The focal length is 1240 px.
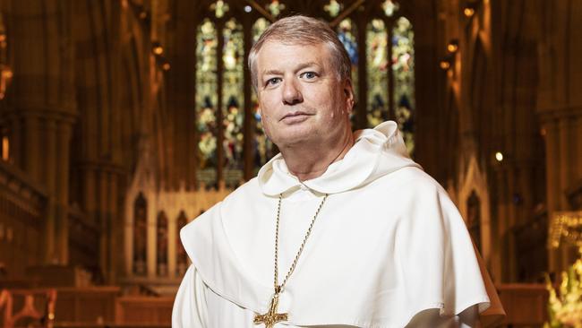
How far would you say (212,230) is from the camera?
2768mm

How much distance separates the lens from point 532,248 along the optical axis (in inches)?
797

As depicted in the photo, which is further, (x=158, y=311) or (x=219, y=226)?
(x=158, y=311)

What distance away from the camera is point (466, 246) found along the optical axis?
243 cm

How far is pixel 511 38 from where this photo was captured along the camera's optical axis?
2259 cm

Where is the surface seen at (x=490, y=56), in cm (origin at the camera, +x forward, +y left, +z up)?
(2355, -378, 205)

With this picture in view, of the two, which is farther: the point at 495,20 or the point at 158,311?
the point at 495,20

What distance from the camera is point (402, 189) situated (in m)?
2.52

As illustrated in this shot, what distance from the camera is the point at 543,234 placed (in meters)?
19.0

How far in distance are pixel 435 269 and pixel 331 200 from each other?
1.17 feet

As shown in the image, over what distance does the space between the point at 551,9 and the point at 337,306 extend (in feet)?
51.7

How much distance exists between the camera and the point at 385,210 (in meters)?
2.51

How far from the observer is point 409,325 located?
7.94ft

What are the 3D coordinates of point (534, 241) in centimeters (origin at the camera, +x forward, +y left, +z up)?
(1992, -391, -124)

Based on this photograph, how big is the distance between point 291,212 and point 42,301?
9.97 metres

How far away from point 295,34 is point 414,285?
612 millimetres

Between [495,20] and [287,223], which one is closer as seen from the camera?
[287,223]

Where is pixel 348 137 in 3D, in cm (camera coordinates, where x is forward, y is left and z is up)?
(271, -13, 6)

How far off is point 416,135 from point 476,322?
2702cm

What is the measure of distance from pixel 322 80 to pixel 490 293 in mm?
572

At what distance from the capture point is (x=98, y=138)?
916 inches

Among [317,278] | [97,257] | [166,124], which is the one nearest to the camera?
[317,278]

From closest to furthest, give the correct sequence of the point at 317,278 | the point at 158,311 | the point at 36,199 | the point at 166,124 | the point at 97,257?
the point at 317,278, the point at 158,311, the point at 36,199, the point at 97,257, the point at 166,124
